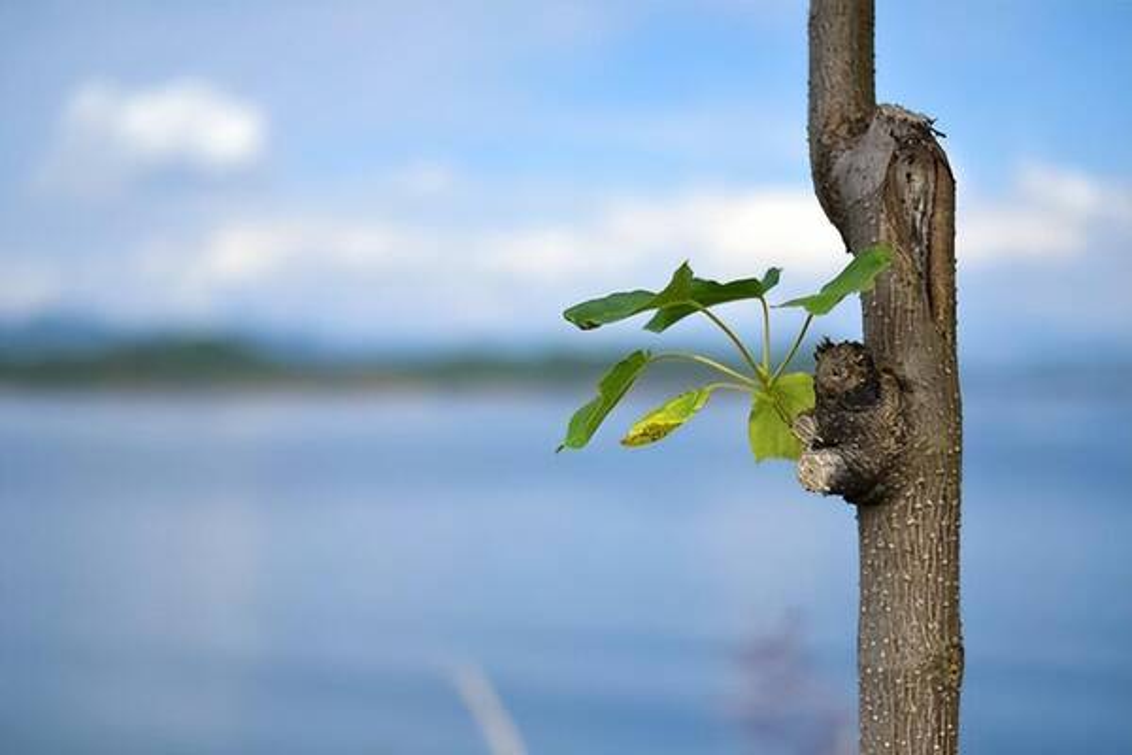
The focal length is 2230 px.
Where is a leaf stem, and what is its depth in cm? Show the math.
Pixel: (708, 363)
Edge pixels: (653, 355), (757, 384)
Size in pixels = sqrt((757 - 653)^2 + (384 - 355)^2) = 108 px
Real size: about 5.0 cm
Distance from the camera = focal length * real size / size in pixels = 2230 * 5.0 / 108 = 103.2 cm
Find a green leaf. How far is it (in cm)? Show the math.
Pixel: (668, 301)
Edge pixels: (563, 316), (778, 278)
Size in pixels = sqrt((778 - 563)^2 + (316 - 278)^2) = 218 px
Real size: about 10.0 cm
Distance from the camera = focal length * real size / size in pixels = 2230 * 10.0 / 218 = 102.3 cm
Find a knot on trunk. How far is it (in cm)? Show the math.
Pixel: (849, 425)
Edge pixels: (846, 499), (855, 342)
Size in pixels = sqrt((855 - 846)^2 + (499 - 342)^2) = 157 px
Real size: about 7.3 cm
Distance from the camera = focal length * real size / size in pixels = 2230 * 7.3 / 157 = 103.7 cm
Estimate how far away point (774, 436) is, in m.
1.098
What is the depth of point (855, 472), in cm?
102.4
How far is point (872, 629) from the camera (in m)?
1.033
